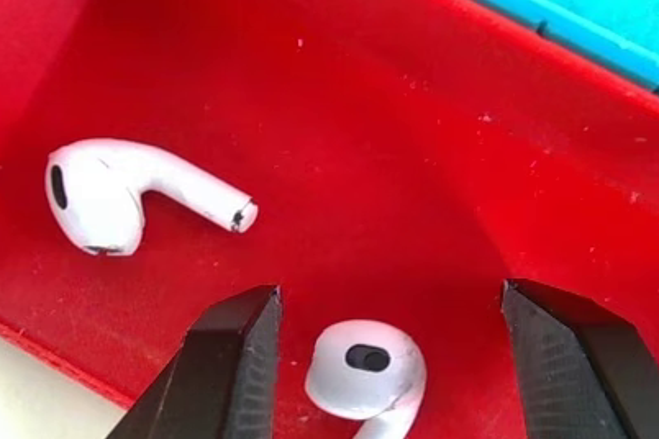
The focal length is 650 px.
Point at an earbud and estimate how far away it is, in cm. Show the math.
Location: (97, 179)
Edges: (48, 197), (249, 197)
Apparent span = 249 - 48 = 201 px
Physical span ~ 3.3 cm
Distance = focal length * physical span / apparent span = 650 * 3.3 / 201 = 10.7 cm
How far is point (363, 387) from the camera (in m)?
0.10
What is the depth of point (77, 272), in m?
0.12
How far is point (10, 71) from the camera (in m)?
0.11
